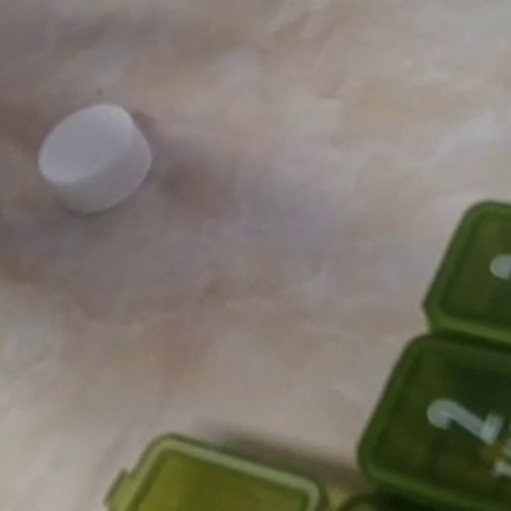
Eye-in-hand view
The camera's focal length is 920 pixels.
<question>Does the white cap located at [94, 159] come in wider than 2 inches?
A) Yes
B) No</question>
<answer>B</answer>
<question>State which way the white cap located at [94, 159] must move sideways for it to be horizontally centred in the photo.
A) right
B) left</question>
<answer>A</answer>
